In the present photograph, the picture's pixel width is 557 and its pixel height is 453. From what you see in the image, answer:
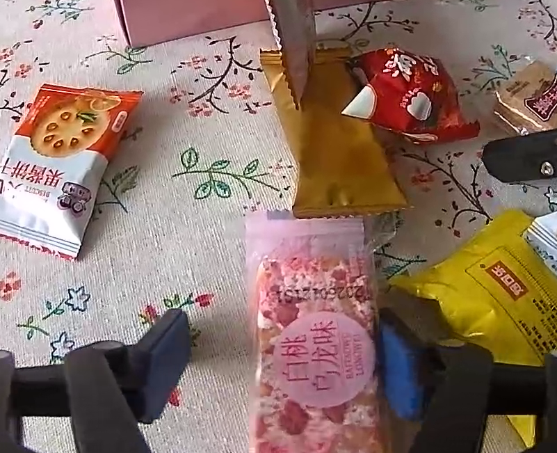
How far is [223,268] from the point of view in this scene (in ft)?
0.590

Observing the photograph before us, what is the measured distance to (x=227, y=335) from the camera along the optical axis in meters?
0.167

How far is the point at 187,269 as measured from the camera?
18.0cm

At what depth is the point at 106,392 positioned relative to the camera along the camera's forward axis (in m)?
0.083

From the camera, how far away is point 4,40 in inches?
9.66

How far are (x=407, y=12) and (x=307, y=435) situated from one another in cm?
22.7

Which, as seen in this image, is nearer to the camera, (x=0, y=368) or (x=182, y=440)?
(x=0, y=368)

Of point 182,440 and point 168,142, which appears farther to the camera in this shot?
point 168,142

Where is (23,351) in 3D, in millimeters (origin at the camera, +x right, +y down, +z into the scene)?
(-89, 44, 162)

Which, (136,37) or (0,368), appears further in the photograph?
(136,37)

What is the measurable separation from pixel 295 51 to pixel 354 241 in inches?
2.90

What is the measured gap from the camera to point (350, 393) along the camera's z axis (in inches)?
5.35

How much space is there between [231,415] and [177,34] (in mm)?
179

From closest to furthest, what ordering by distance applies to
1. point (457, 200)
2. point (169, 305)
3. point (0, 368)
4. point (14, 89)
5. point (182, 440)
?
point (0, 368), point (182, 440), point (169, 305), point (457, 200), point (14, 89)

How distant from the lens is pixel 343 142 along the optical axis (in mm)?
186

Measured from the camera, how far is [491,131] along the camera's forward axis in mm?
218

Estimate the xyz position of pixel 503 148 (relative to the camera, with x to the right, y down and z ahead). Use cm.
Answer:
(8.8, -3.0, 18.8)

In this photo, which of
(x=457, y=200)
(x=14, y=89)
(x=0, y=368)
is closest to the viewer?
(x=0, y=368)

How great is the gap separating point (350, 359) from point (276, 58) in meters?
0.140

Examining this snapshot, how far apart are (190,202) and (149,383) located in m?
0.099

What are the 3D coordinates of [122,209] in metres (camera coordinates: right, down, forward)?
(-0.060, -0.006, 0.192)

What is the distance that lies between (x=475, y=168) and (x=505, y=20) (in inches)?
4.76

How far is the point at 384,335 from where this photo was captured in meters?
0.137
